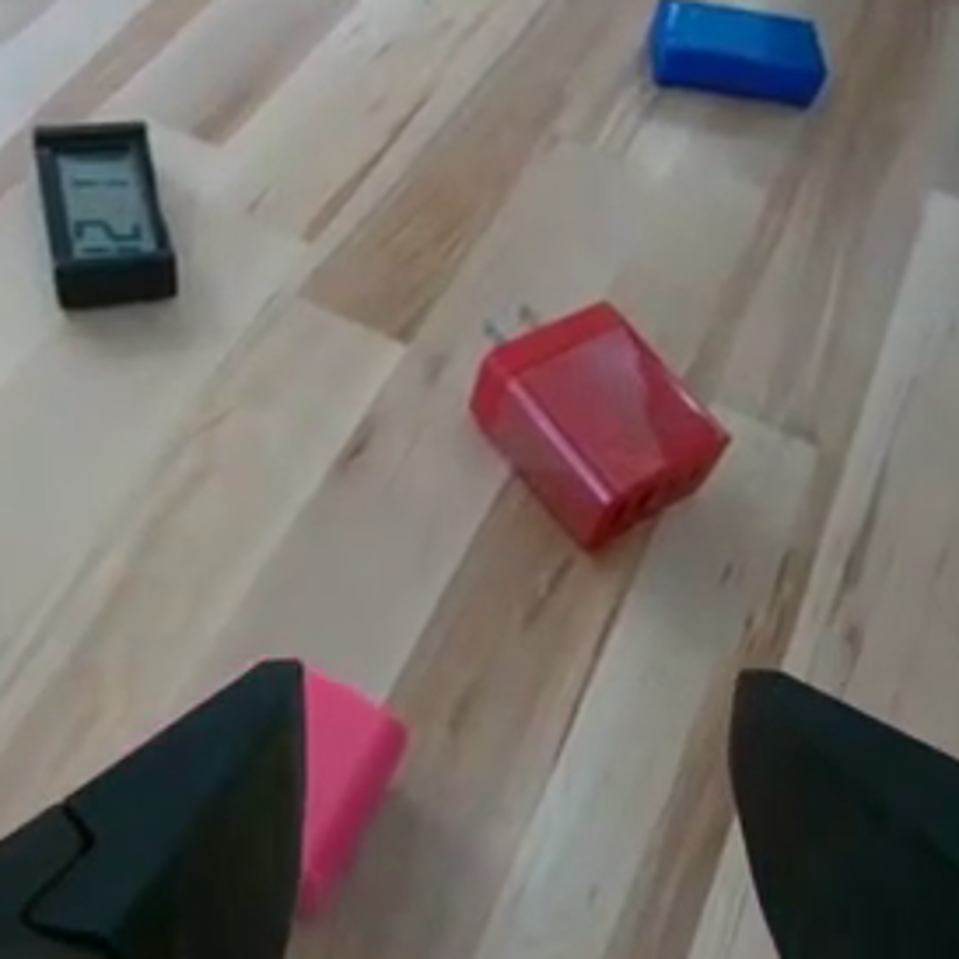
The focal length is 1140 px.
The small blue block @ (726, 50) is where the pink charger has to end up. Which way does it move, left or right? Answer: Right
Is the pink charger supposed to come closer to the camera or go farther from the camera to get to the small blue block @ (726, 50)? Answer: Farther
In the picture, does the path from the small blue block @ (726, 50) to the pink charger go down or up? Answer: Down
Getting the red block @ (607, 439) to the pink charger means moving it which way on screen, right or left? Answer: Left
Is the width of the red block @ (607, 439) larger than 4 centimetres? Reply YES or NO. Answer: YES
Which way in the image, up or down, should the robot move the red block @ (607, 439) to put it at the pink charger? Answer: Down
